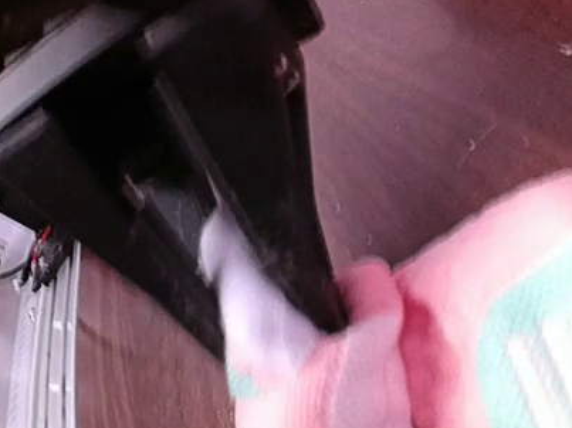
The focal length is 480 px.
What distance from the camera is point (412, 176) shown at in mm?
151

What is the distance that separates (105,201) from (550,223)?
0.09 m

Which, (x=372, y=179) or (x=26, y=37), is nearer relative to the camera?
(x=26, y=37)

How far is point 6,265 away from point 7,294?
115 mm

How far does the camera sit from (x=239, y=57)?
0.08 meters

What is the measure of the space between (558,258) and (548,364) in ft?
0.07

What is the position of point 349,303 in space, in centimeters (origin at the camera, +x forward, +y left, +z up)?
(10.8, -1.5, -2.1)

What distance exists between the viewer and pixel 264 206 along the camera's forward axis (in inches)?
3.53

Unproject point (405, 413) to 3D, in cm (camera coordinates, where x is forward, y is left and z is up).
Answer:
(9.5, -2.5, -4.3)

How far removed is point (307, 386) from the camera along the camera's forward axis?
0.293 feet

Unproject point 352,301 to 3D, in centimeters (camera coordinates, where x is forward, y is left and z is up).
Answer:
(10.9, -1.5, -2.0)

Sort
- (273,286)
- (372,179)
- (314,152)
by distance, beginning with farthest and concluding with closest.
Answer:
(314,152) > (372,179) > (273,286)

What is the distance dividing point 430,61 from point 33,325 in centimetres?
37.9

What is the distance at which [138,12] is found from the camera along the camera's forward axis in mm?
76

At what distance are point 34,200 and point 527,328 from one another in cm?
10.0

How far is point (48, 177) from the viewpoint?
0.279 feet

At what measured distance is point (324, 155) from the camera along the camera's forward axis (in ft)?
0.63

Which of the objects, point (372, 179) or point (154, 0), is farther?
point (372, 179)

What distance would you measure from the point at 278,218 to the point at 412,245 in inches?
2.39

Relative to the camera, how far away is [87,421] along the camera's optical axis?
0.23 m

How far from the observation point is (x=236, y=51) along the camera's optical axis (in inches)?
3.05

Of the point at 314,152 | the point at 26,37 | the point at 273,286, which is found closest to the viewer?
the point at 26,37

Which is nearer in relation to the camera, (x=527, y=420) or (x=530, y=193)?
(x=527, y=420)
